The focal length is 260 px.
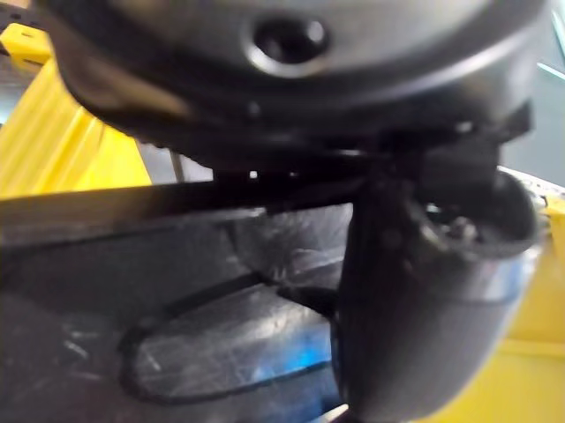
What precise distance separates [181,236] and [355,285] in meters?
0.05

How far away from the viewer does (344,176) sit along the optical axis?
0.225 ft

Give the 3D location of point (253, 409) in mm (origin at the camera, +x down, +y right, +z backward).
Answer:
(68, -15, -99)

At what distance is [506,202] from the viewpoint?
5.0 centimetres

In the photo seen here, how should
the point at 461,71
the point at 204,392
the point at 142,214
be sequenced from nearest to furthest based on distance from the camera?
the point at 461,71 < the point at 142,214 < the point at 204,392

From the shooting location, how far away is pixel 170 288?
0.251 feet

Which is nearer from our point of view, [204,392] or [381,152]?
[381,152]

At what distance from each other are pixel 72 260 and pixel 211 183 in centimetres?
3.9

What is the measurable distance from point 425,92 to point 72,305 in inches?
3.73

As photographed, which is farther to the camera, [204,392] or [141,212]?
[204,392]

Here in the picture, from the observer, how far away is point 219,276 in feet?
0.26

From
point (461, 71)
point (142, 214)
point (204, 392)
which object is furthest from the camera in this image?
point (204, 392)

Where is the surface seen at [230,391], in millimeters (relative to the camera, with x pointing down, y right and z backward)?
(59, -23, -94)

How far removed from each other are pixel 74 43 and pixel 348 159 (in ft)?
0.18

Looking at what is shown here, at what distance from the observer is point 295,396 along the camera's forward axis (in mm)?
101

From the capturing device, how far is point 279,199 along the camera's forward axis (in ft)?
0.24

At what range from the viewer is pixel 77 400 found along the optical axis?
77mm

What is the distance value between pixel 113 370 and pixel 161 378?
0.01 metres

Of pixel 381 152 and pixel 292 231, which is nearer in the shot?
pixel 381 152

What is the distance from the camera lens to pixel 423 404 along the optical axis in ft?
0.20

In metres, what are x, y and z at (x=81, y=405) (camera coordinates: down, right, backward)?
(0.054, -0.065, -0.079)

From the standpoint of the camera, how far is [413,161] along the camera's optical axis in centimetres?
4.9

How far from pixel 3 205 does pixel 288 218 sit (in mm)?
69
